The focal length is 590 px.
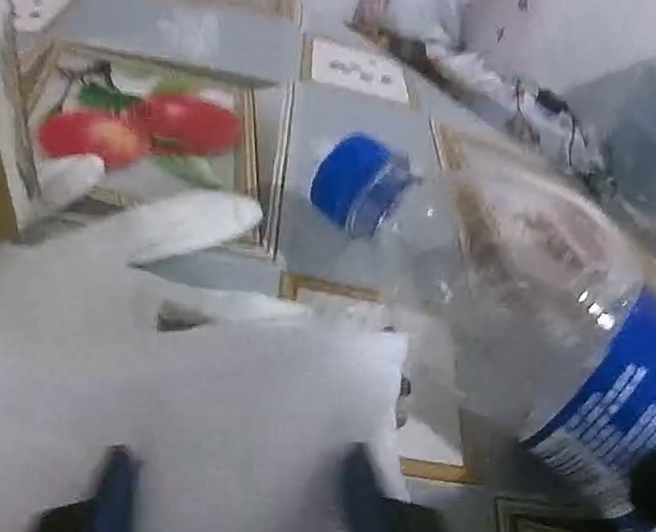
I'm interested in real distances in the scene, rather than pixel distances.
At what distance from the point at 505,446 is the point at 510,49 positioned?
149.6 centimetres

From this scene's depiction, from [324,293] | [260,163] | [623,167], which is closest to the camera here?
[324,293]

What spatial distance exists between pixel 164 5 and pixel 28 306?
0.25m

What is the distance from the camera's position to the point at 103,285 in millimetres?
168

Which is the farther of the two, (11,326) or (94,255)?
(94,255)

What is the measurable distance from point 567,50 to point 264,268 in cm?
157.5

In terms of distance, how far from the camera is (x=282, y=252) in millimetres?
209

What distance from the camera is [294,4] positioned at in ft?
1.26

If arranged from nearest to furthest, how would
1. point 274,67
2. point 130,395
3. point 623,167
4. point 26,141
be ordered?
point 130,395 → point 26,141 → point 274,67 → point 623,167

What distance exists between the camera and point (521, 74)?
152.6cm

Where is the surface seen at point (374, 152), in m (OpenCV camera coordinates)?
(0.015, -0.036, 0.181)

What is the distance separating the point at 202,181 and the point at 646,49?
1.56 m

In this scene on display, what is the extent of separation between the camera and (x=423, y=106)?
322 millimetres

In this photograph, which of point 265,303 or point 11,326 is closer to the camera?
point 11,326

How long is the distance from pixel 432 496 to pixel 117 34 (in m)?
0.28

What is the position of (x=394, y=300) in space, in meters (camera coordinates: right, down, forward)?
(0.024, 0.012, 0.207)

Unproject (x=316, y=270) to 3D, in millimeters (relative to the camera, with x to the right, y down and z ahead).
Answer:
(-4, 1, 208)

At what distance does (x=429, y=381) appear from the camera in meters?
0.19

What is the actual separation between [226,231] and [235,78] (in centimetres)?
12.2

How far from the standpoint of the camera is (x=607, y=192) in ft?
4.50

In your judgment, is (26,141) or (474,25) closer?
(26,141)

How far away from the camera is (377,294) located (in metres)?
0.21

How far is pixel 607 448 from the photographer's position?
0.13 meters
